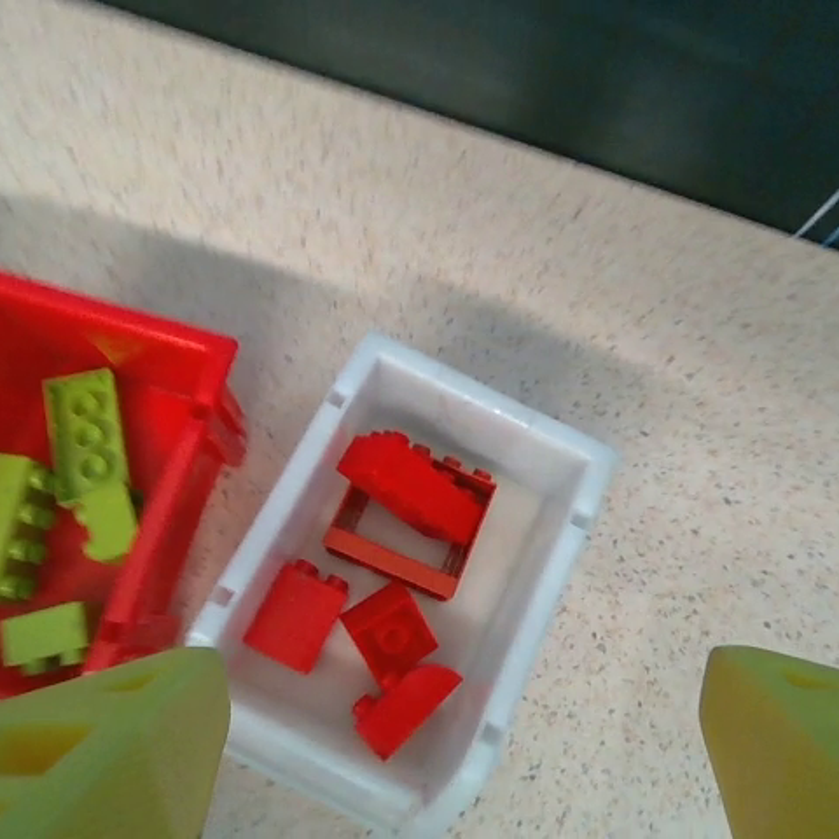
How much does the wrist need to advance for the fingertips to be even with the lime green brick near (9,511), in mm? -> Approx. 180 mm.
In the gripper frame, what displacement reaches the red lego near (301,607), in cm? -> It's 6.8 cm left, 13.0 cm down and 16.3 cm forward in the gripper's frame.
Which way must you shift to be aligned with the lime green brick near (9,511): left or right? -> I'm going with left.
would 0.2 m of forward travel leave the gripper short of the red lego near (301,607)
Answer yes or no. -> no
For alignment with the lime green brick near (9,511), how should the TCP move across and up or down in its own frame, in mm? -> Go 196 mm left and 92 mm down.
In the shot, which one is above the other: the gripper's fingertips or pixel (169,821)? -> In the shot, the gripper's fingertips are above pixel (169,821).
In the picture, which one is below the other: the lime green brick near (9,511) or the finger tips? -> In the picture, the finger tips are below the lime green brick near (9,511).
